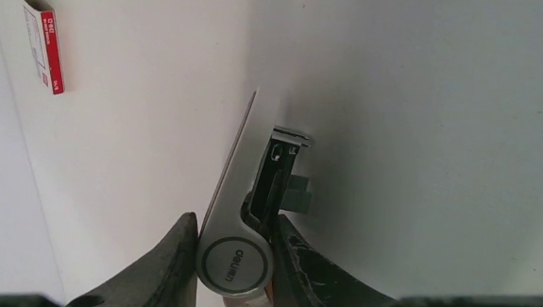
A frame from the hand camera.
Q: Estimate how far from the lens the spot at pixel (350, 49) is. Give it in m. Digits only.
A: 0.112
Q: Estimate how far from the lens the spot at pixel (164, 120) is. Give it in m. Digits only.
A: 0.207
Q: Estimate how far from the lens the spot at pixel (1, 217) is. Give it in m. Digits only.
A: 0.583
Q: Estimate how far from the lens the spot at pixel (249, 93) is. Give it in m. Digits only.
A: 0.149
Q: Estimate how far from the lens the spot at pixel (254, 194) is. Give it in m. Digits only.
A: 0.129
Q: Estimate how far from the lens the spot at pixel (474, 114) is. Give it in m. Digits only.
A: 0.093
